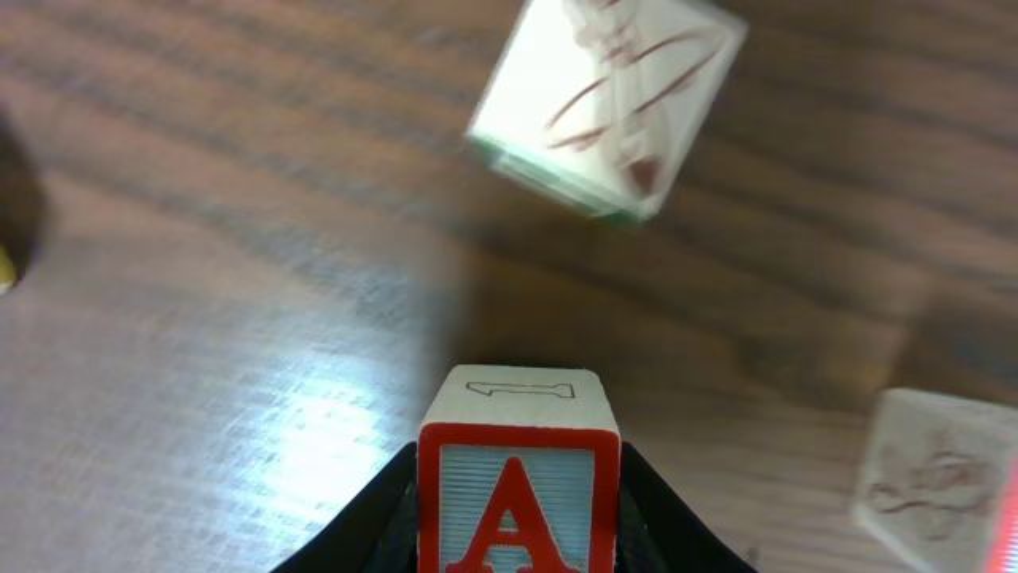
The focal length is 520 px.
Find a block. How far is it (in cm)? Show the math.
Pixel: (520, 444)
Edge pixels: (419, 469), (619, 469)
Size in pixels = 619 - 419 = 200 px
Real size ≈ 3.0 cm
Distance = focal length × real size / size in pixels = 520 × 3.0 / 200 = 7.8 cm
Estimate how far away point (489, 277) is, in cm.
10.6
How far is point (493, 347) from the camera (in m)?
0.108
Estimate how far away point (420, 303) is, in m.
0.106
